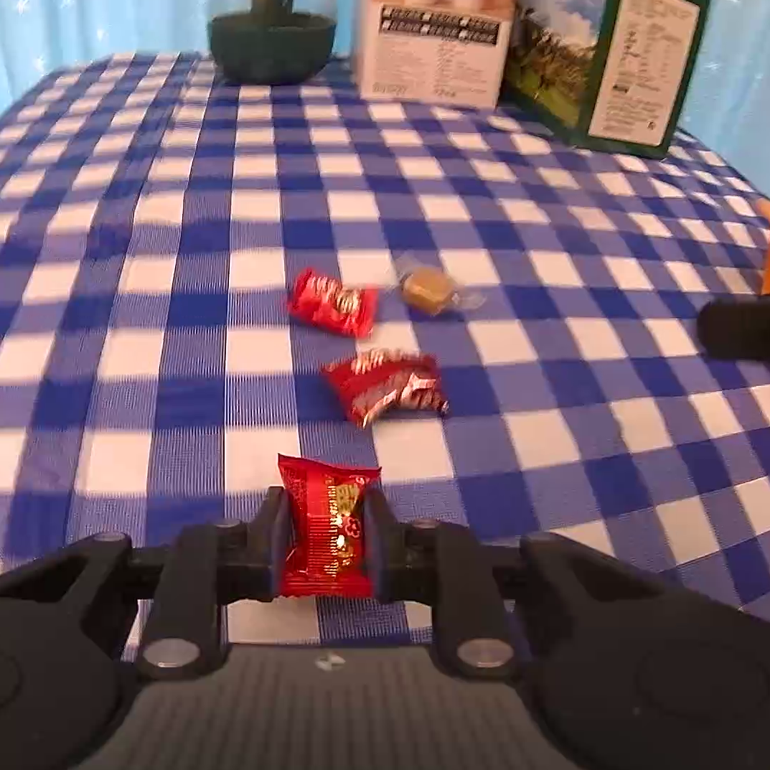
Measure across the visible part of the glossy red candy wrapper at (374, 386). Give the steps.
Real span ~ 4.2 cm
Endpoints: (337, 393), (438, 376)
Span in the image = sqrt((438 - 337)**2 + (393 - 376)**2) = 102 px
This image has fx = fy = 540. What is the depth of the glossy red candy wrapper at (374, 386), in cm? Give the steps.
Depth = focal length * real span / span in the image = 540 * 4.2 / 102 = 22.2 cm
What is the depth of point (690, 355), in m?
0.248
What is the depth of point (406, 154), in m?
0.361
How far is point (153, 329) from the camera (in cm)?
23.3
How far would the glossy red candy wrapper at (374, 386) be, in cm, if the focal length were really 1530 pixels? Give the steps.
Depth = focal length * real span / span in the image = 1530 * 4.2 / 102 = 63.0 cm
